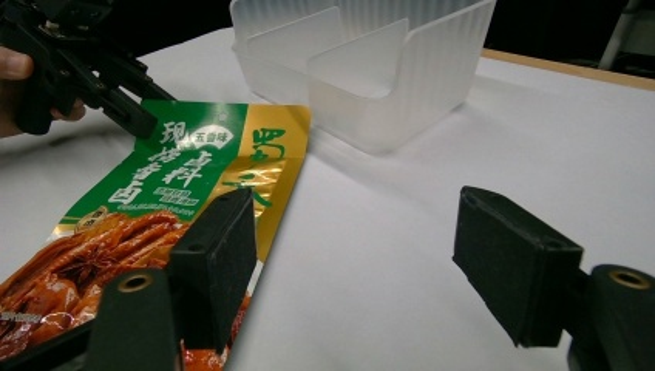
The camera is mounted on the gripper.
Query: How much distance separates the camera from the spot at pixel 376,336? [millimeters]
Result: approx. 162 mm
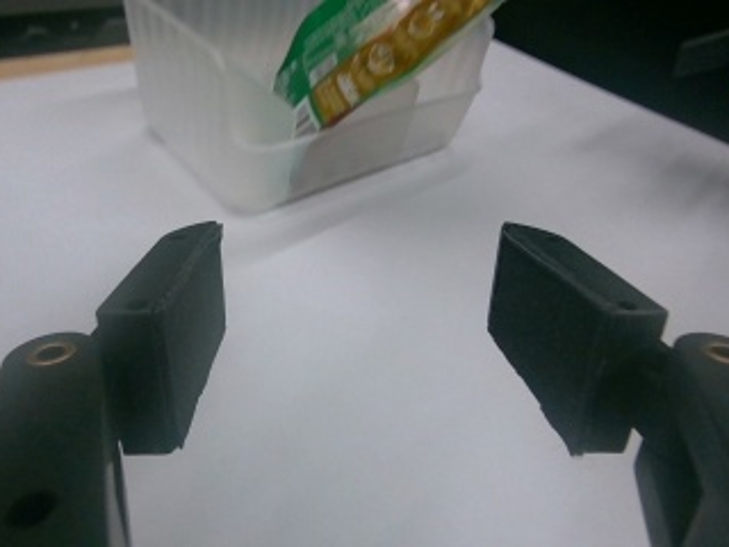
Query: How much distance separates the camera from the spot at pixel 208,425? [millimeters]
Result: approx. 187 mm
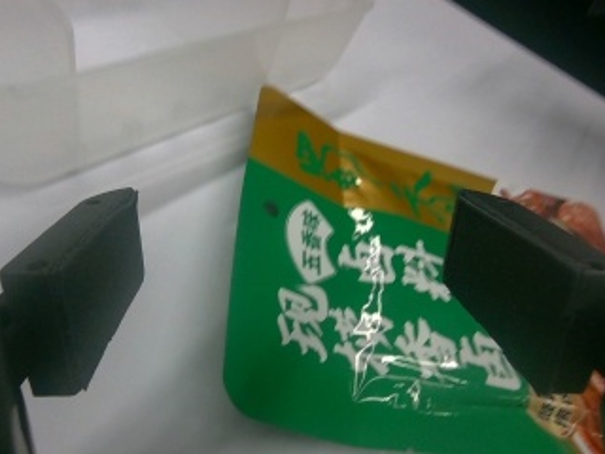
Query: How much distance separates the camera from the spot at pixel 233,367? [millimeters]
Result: approx. 115 mm
